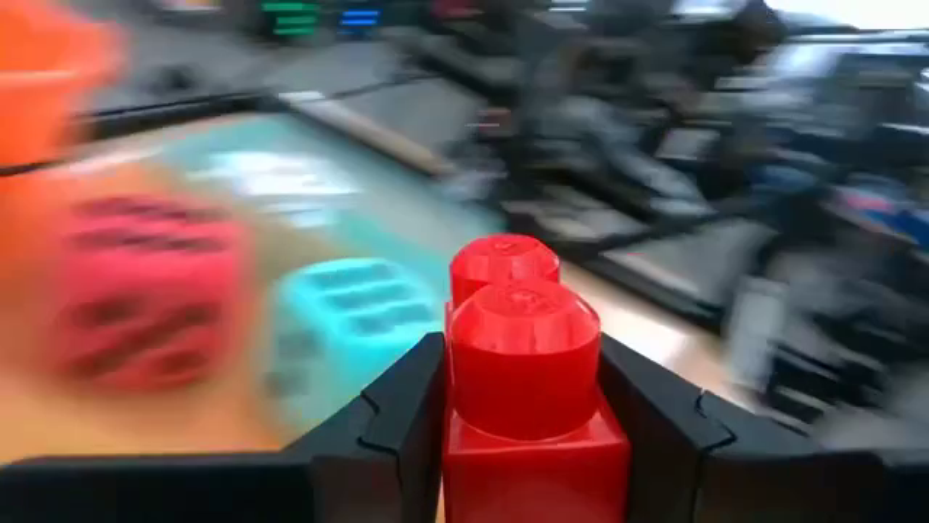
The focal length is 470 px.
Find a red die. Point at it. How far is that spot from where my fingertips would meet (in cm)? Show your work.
Where the fingertips would meet: at (511, 349), depth ≈ 11.0 cm
Red die: at (150, 269), depth ≈ 21.5 cm
Forward = object depth - fingertip depth = 21.5 - 11.0 = 10.5 cm
Right of the fingertips ≈ -15.7 cm
Down from the fingertips ≈ -1.8 cm
Straight-line distance = √(forward² + right² + down²) = √(10.5² + (-15.7)² + (-1.8)²) = 19.0 cm
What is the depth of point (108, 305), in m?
0.211
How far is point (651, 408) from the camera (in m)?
0.071
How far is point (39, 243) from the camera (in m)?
0.257
